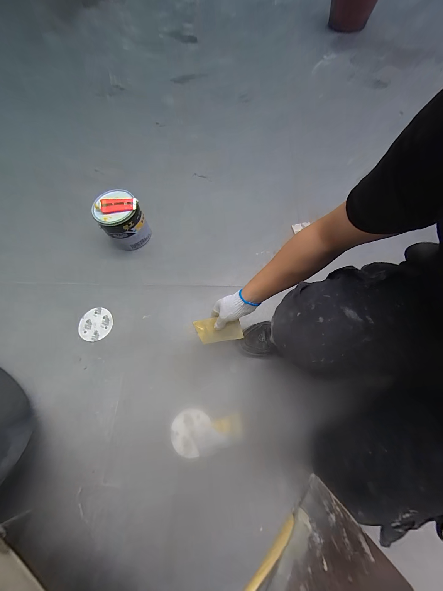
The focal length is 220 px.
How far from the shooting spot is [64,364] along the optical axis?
29.48 inches

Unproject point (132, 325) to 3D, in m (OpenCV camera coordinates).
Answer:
(-0.312, 0.105, 0.793)

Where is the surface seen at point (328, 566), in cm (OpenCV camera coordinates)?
(7.3, 18.5, 15.4)

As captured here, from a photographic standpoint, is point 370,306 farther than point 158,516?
No

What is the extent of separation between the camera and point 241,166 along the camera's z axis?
1.274m

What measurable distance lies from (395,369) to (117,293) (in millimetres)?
855

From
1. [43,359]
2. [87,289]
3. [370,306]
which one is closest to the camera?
[370,306]

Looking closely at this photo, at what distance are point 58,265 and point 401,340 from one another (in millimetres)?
1177

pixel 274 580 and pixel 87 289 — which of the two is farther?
pixel 87 289

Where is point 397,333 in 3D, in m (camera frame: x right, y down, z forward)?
(0.328, 0.071, 0.419)

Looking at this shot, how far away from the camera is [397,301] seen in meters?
0.413

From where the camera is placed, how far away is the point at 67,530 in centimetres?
57.2

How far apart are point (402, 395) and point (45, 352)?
1001 mm

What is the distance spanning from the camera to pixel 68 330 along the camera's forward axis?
0.801 meters

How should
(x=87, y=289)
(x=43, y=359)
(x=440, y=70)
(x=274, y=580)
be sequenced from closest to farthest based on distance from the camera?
(x=274, y=580) < (x=43, y=359) < (x=87, y=289) < (x=440, y=70)

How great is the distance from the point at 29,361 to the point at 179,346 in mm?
503

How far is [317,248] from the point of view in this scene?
0.426 meters

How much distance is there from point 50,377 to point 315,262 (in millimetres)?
853

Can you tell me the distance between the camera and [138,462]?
2.105 feet

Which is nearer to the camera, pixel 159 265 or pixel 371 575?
pixel 371 575

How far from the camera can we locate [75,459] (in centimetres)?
62.8

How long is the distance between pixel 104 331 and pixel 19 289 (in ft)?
1.553

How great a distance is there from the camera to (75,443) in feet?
2.089
